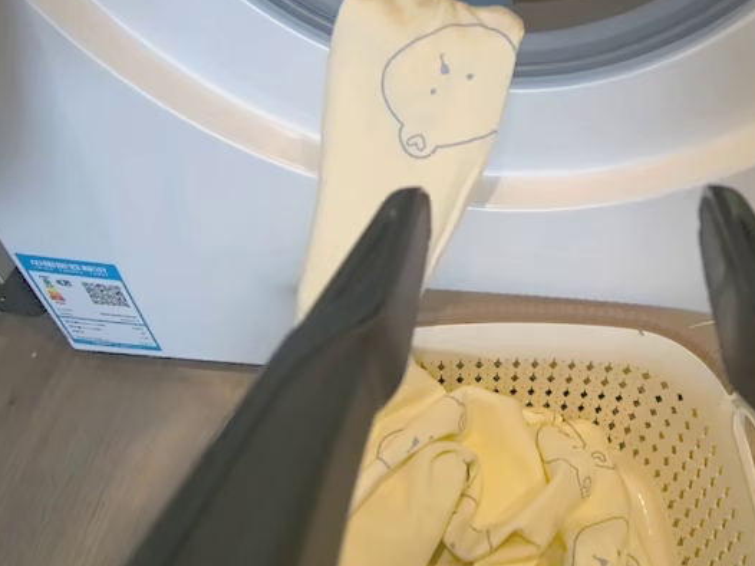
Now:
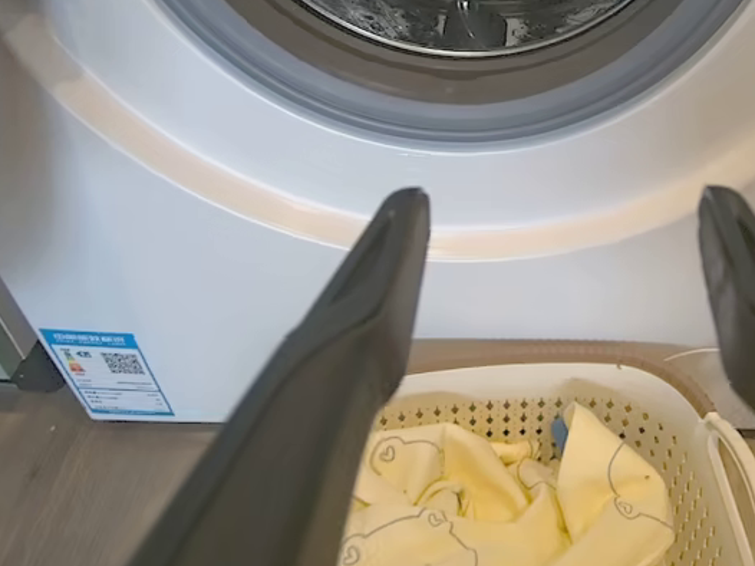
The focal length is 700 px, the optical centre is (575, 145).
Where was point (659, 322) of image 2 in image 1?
[686, 285]
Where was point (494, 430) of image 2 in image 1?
[501, 390]
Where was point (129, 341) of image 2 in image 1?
[112, 272]
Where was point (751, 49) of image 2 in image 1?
out of view
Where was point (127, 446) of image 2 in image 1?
[111, 378]
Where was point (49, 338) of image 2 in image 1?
[26, 264]
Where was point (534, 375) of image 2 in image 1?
[549, 335]
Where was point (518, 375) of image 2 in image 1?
[533, 334]
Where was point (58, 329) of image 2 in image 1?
[35, 255]
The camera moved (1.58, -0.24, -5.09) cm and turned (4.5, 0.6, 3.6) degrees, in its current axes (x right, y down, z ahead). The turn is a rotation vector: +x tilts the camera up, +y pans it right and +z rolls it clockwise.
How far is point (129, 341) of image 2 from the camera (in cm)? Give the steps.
In image 1: (112, 272)
Lens distortion: too large to triangulate
Estimated depth ≈ 50.3 cm
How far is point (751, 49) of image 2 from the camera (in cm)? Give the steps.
In image 1: out of view, so can't triangulate
Estimated depth ≈ 39.2 cm
